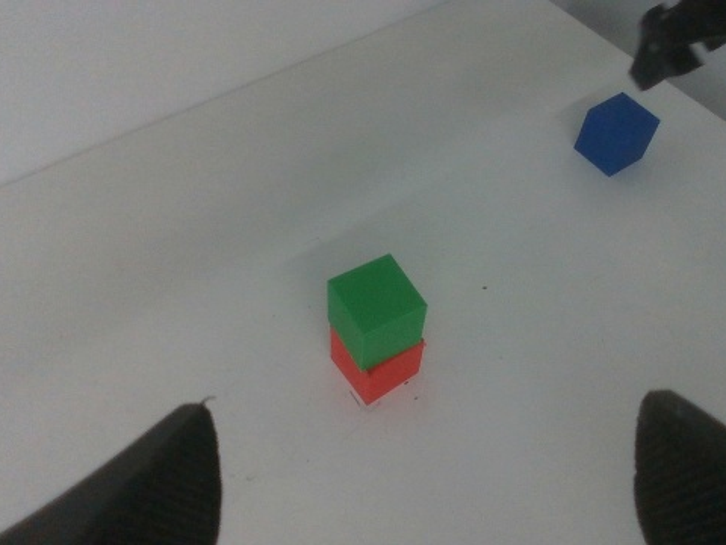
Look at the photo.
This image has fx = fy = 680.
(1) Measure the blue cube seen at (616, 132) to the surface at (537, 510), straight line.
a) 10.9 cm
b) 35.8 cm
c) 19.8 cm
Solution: b) 35.8 cm
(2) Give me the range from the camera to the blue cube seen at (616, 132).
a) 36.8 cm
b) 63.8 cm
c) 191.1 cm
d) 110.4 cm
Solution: b) 63.8 cm
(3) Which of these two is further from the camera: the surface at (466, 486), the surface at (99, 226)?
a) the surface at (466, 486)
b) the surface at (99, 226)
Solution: b) the surface at (99, 226)
